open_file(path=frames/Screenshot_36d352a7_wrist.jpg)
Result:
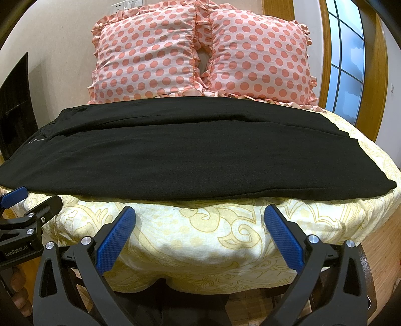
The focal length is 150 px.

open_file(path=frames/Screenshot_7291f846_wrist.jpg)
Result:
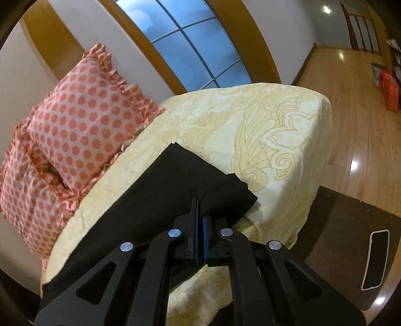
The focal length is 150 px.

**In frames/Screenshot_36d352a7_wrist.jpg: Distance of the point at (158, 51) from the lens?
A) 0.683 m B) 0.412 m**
B)

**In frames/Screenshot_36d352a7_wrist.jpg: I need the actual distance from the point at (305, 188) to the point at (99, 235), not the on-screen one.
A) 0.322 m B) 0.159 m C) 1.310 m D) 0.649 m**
B)

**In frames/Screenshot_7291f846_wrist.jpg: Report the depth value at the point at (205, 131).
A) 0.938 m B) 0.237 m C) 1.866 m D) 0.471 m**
B)

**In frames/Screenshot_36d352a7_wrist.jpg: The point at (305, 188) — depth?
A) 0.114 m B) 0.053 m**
A)

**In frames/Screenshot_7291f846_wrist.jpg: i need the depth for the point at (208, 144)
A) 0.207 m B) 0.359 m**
A)

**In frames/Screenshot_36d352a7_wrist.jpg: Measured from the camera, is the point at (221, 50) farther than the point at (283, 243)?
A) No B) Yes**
B)

